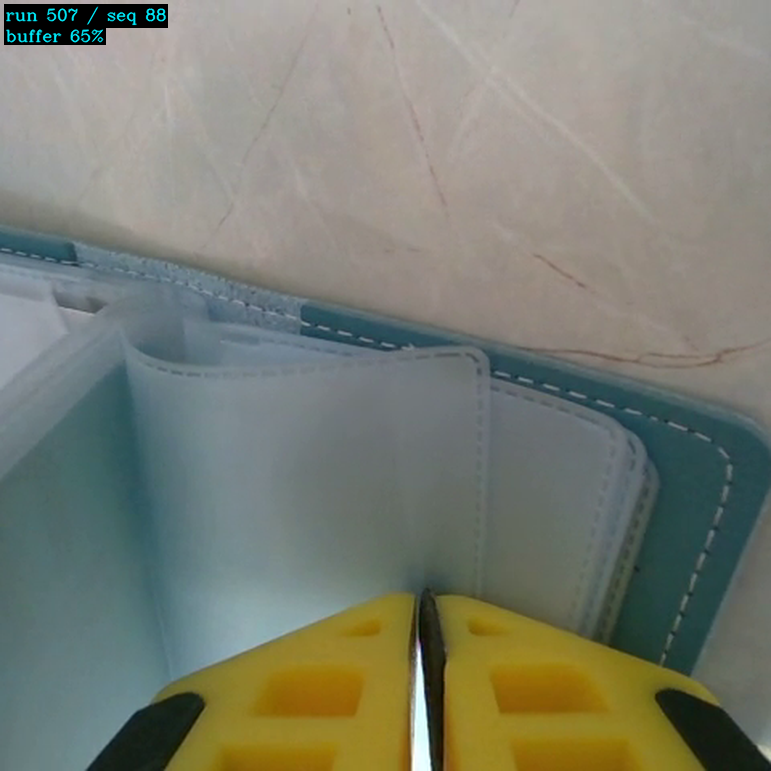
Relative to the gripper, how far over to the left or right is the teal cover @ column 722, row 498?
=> right by 0.031 m
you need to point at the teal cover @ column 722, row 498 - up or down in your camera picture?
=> up
